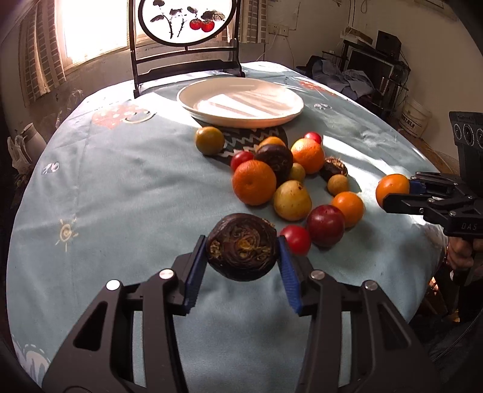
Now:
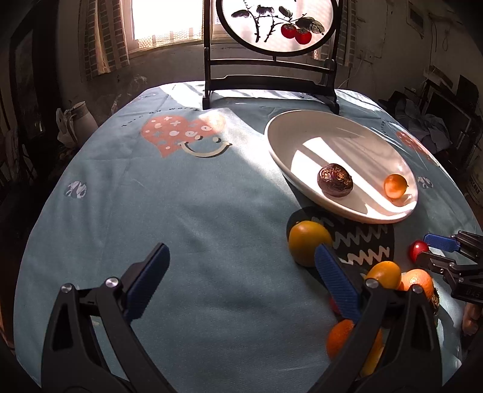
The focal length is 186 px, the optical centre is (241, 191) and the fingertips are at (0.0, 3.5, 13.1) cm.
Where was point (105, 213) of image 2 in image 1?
[76, 171]
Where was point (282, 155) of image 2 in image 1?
[191, 105]
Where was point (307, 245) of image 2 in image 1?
[204, 137]
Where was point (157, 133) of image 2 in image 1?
[104, 118]
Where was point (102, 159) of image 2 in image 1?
[66, 144]
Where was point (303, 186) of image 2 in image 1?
[205, 115]
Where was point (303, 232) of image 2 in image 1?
[202, 132]
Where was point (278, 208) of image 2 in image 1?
[189, 133]
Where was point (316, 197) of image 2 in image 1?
[215, 119]
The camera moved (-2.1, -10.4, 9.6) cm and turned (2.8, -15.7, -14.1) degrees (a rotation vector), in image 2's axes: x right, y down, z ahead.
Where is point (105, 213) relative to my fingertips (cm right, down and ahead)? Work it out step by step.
Match in image 1: (76, 171)
Lens distortion: too large to triangulate
Depth ≈ 17.7 cm
Right of the camera ≈ -16.2 cm
Down from the camera ≈ 2.6 cm
From the fingertips = (right, down, depth) − fingertips = (-16.2, 2.6, 17.7) − (0.0, 3.5, 13.1) = (-16.2, -0.9, 4.6) cm
Would the fingertips close on that exact spot? no
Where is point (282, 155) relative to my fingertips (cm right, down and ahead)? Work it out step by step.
Match in image 1: (191, 105)
Lens distortion: too large to triangulate
Depth ≈ 24.6 cm
Right of the camera ≈ 5.6 cm
Down from the camera ≈ -4.9 cm
From the fingertips = (right, down, depth) − fingertips = (5.6, -4.9, 24.6) − (0.0, 3.5, 13.1) = (5.6, -8.4, 11.5) cm
Would the fingertips close on that exact spot? no
